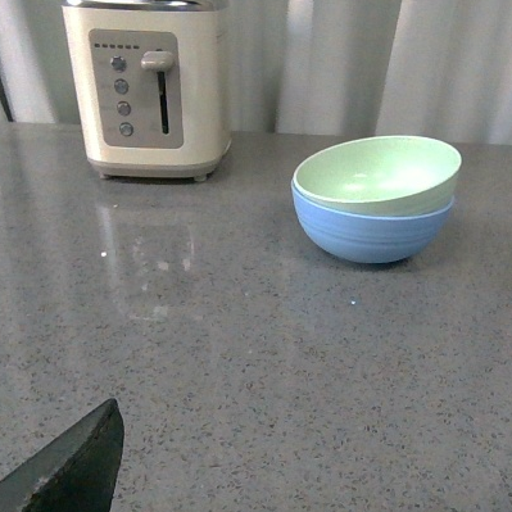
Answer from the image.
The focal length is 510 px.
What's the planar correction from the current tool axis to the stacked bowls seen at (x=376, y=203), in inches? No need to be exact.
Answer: right by 2; down by 2
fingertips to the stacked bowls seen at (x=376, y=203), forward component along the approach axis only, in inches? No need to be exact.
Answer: 11
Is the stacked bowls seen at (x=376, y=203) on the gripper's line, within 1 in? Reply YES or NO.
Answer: NO
